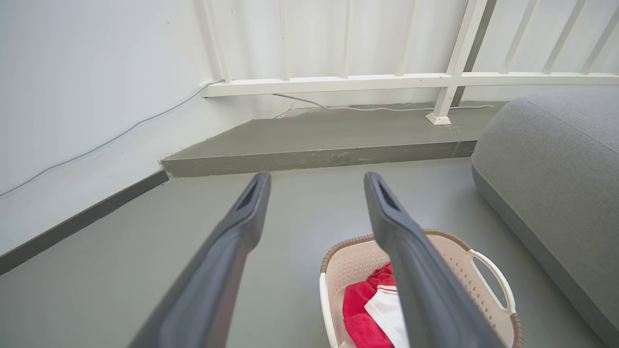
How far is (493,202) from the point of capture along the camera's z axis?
0.631 metres

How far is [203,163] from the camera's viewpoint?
2.594ft

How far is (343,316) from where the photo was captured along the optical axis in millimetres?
447

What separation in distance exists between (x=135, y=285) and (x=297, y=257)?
383mm

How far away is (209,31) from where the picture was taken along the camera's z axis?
0.695 metres

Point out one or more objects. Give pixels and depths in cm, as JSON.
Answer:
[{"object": "basket", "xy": [452, 253], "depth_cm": 45.8}]

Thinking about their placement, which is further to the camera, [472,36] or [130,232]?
[472,36]

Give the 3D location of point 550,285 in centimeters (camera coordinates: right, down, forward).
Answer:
(54.8, 27.5, 49.6)

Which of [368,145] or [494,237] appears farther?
[368,145]

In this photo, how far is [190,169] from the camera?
2.631ft

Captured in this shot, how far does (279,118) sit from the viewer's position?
986mm

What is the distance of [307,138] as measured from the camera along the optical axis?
0.862 m

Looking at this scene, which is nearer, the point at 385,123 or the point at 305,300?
the point at 305,300

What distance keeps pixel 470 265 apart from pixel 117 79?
906 mm

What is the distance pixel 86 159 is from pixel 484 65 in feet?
4.965

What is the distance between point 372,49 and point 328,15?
0.234m

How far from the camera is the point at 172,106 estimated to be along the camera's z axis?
72.1 cm

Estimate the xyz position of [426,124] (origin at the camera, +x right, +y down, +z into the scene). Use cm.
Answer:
(47.1, -16.2, 93.1)
